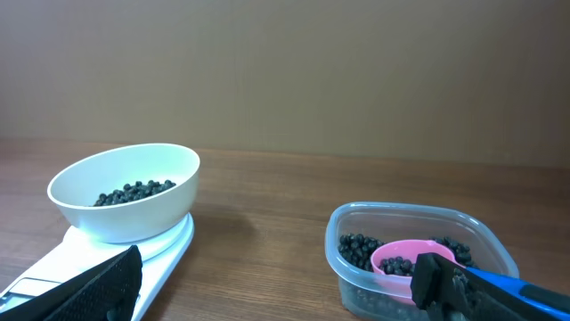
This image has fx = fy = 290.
Along the tool's pointing axis, how far past the tip is the bowl near 127,222 (m)? Return JSON.

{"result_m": 0.17}

Is the scale near 80,253 less than 0.2 m from the gripper's fingertips? Return JSON.

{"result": false}

Distance between end-effector fingertips and the pink scoop near 406,249 (m)? Return JSON.

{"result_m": 0.25}

Which way to the bowl near 127,222 from the tool tip, left or right? Return JSON.

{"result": "left"}

